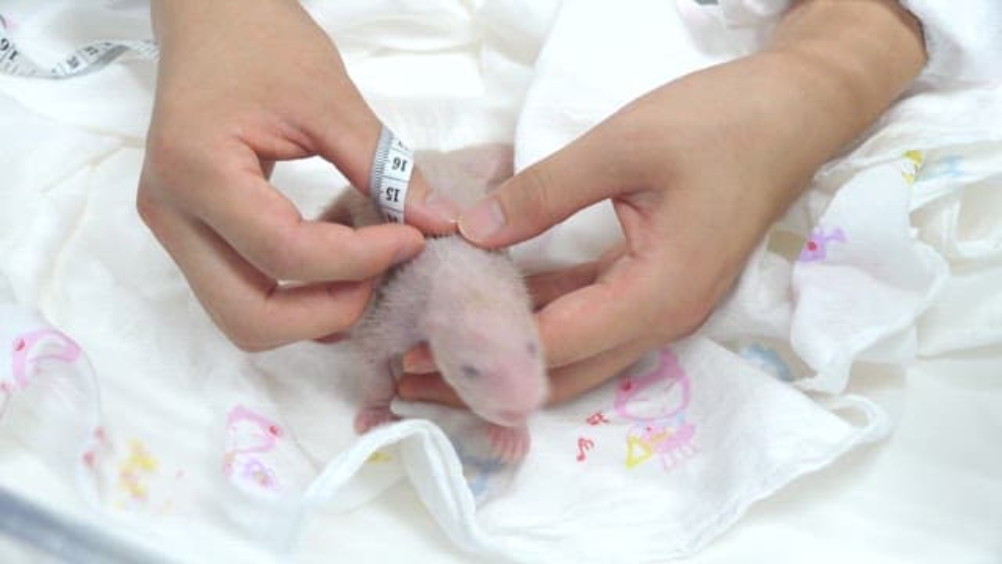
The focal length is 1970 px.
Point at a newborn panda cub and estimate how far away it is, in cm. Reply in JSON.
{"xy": [453, 312], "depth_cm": 66.3}
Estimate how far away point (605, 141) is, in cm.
63.4
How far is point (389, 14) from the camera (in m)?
0.800
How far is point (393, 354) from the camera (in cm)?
68.4
